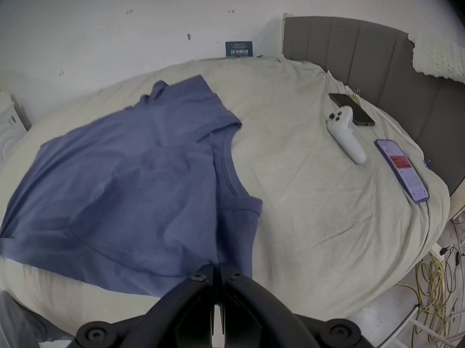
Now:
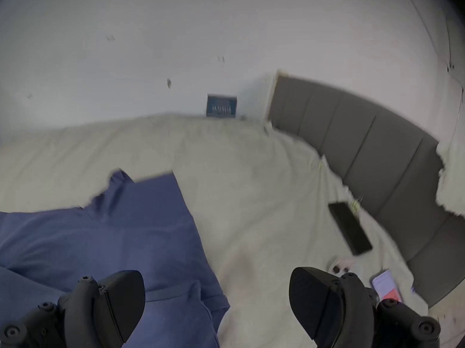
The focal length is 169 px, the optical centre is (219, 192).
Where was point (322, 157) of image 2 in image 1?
[327, 72]
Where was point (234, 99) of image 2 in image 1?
[249, 42]
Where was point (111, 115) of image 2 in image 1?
[141, 71]
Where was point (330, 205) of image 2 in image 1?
[331, 94]
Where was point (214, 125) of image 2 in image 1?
[233, 61]
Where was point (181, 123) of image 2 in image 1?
[204, 63]
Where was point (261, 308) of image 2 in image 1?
[268, 131]
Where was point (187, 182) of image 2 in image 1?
[211, 84]
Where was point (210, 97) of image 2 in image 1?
[227, 42]
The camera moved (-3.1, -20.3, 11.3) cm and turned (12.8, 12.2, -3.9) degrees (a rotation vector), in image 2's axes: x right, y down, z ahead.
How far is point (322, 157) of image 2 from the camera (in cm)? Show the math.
Match in image 1: (327, 72)
Lens distortion: too large to triangulate
Depth ≈ 52.3 cm
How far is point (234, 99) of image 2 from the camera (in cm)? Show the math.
Match in image 1: (249, 42)
Lens distortion: too large to triangulate
Depth ≈ 90.4 cm
